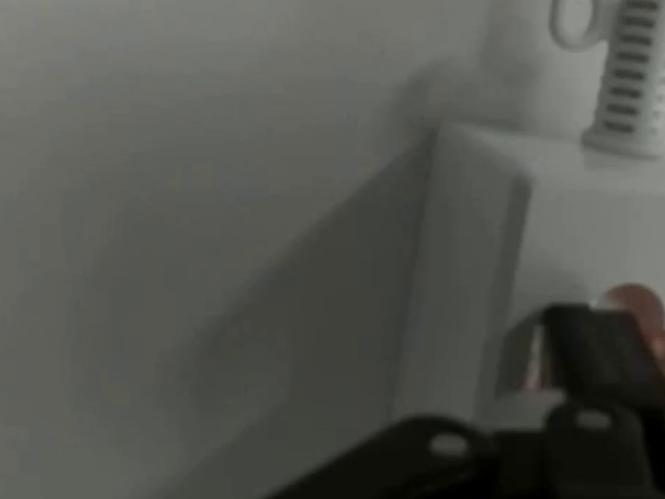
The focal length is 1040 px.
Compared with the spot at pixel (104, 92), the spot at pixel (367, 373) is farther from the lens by 0.028m.
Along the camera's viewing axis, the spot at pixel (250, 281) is 0.201m out.
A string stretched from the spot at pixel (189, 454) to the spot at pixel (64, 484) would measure 0.024m.
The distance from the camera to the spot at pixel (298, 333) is 0.207m.
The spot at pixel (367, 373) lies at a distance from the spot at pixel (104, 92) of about 0.076m.
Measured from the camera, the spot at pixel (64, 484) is 0.205m away.
